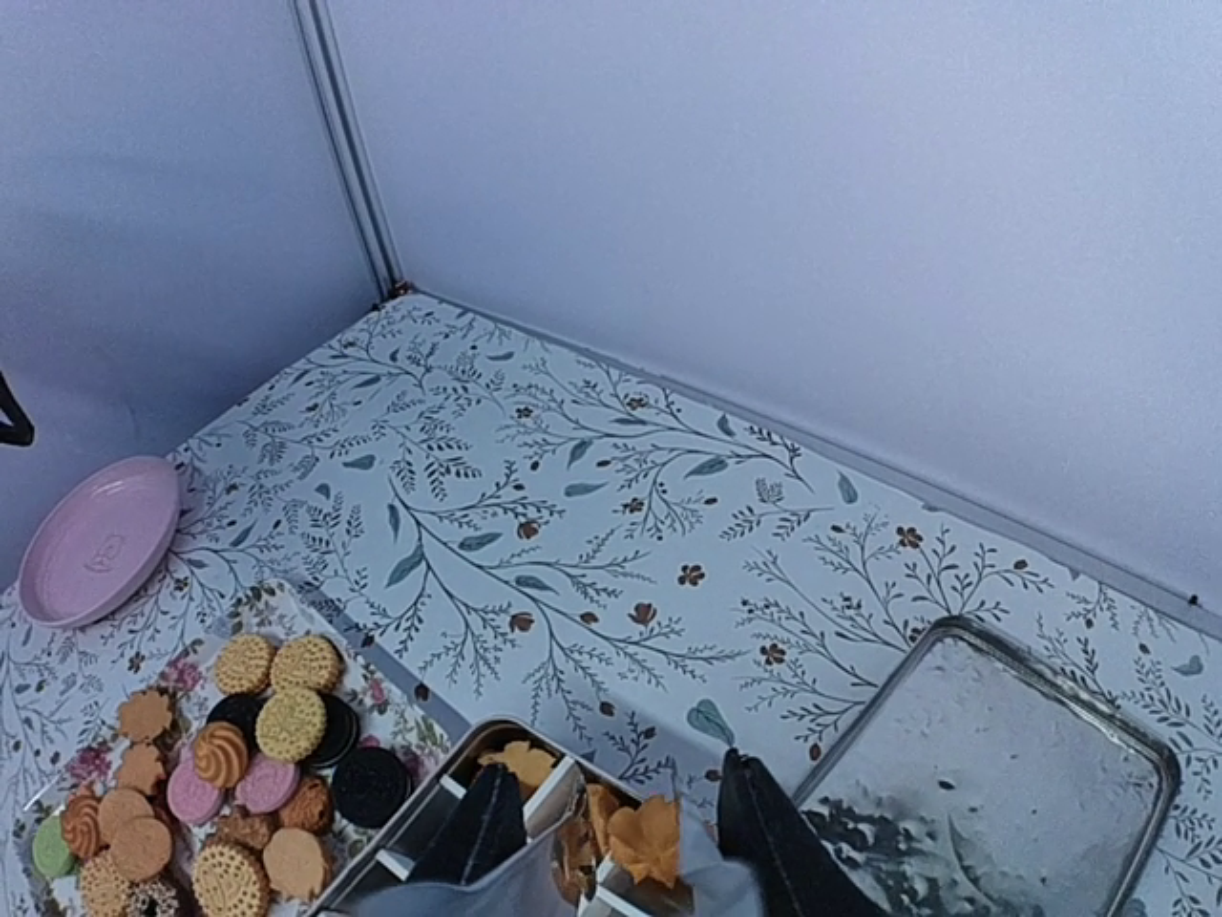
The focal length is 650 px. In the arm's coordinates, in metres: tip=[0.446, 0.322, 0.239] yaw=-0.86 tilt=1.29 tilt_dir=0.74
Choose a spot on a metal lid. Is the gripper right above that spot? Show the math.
Metal lid: pixel (993, 765)
Going straight down, the gripper lands: below the image
Offset right in the image ≈ 0.171 m
Offset up in the image ≈ 0.060 m
Image right, in the arm's axes = (cos(yaw), sin(yaw)) = (cos(-0.86), sin(-0.86)) = (0.652, -0.758)
Image up, in the arm's axes = (-sin(yaw), cos(yaw)) = (0.758, 0.652)
Move = offset right × image right + offset up × image up = 0.171 × (0.652, -0.758) + 0.060 × (0.758, 0.652) = (0.157, -0.090) m
Goal = tip + move = (0.446, 0.322) + (0.157, -0.090) = (0.603, 0.232) m
Length of the move = √(0.157² + (-0.090)²) = 0.181 m
Lined up (within 0.02 m)? 0.181 ≥ 0.02, so no
